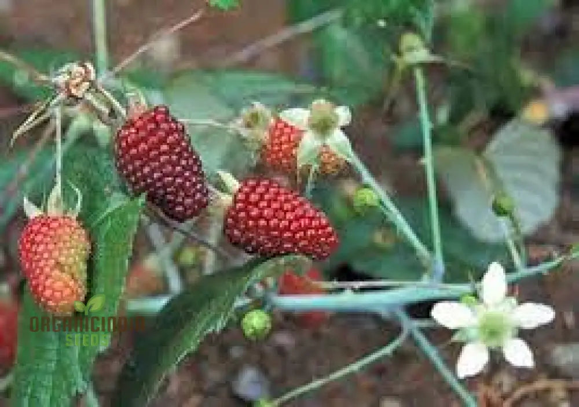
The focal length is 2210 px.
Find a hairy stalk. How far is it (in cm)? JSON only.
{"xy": [429, 173], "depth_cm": 63.9}
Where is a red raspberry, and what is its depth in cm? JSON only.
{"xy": [277, 222], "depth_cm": 59.7}
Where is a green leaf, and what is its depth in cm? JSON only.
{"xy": [102, 230], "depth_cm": 60.5}
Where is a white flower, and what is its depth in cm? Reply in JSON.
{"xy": [491, 324], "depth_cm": 59.5}
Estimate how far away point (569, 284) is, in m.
0.752
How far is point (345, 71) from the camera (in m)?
0.793
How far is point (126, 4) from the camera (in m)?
0.876
